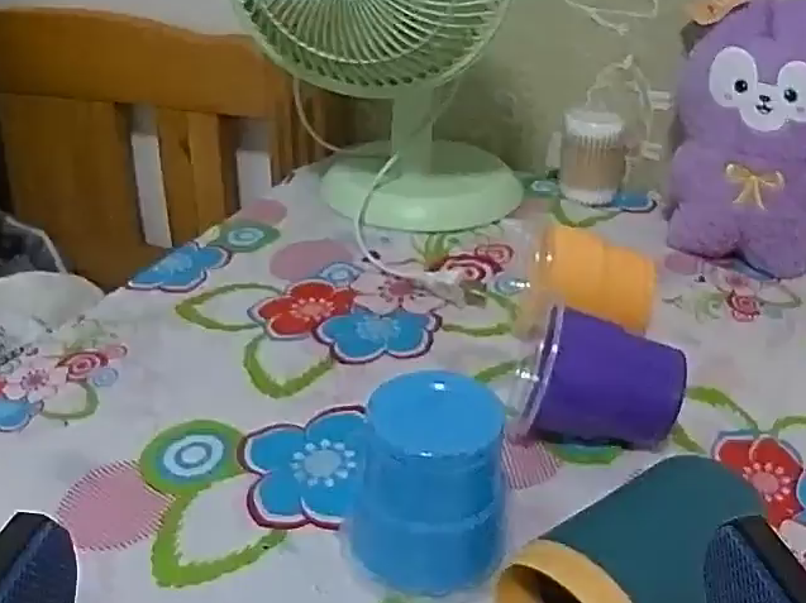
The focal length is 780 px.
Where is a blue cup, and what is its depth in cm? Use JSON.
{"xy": [429, 484], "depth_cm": 27.8}
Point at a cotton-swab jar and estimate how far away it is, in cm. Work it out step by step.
Pixel: (591, 159)
Edge pixels: (589, 206), (597, 109)
Size in the image = sqrt((597 - 589)**2 + (206 - 109)**2) = 97 px
True size ~ 8.5 cm
Distance from the camera = focal length * true size / size in the image = 780 * 8.5 / 97 = 68.4 cm
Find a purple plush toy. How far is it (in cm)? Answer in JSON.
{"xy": [762, 134], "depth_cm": 51.9}
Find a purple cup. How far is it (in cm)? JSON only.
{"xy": [604, 381], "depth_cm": 35.7}
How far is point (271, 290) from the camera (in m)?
0.530
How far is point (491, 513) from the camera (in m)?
0.297
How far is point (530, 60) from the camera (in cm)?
67.4
